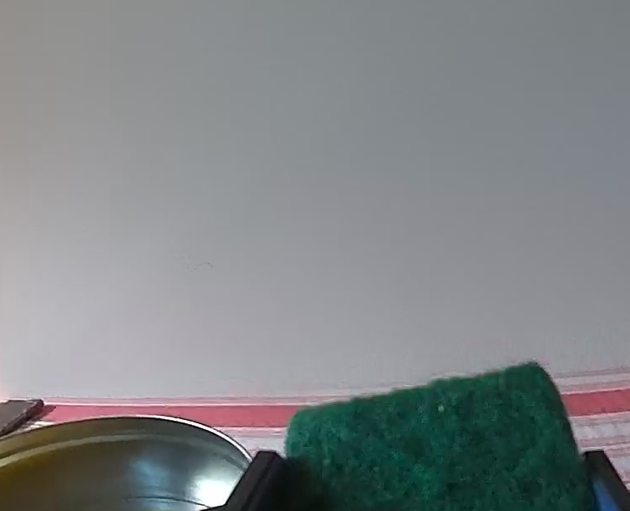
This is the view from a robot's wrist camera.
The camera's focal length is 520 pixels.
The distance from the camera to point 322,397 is 19.3 in.
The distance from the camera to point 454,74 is 17.6 in.
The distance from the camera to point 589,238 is 17.3 in.
